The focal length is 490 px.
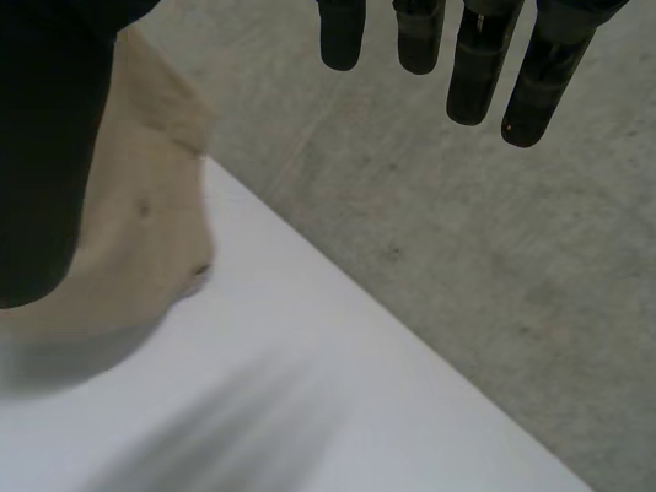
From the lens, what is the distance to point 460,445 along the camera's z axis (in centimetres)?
52.0

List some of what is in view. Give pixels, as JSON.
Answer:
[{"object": "shorts", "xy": [146, 234]}]

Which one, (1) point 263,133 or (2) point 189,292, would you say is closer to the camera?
(2) point 189,292

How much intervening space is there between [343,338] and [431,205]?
22.9 cm

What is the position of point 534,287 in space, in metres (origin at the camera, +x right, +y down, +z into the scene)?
(0.268, 0.054, 0.628)

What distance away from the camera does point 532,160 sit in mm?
607

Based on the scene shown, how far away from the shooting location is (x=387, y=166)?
0.678m

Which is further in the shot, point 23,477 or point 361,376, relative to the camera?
point 361,376

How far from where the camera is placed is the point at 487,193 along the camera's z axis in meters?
0.634

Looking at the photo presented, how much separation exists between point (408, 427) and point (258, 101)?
511mm

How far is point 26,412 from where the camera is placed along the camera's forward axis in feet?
0.921

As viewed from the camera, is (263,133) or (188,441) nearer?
(188,441)

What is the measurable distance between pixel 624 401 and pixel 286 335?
445 mm

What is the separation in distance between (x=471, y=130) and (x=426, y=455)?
0.400 metres

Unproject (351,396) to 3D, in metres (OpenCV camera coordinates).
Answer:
(0.023, 0.148, 0.472)

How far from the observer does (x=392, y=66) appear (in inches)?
25.82

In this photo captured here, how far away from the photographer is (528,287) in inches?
24.83

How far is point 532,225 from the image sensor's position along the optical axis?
61.8cm
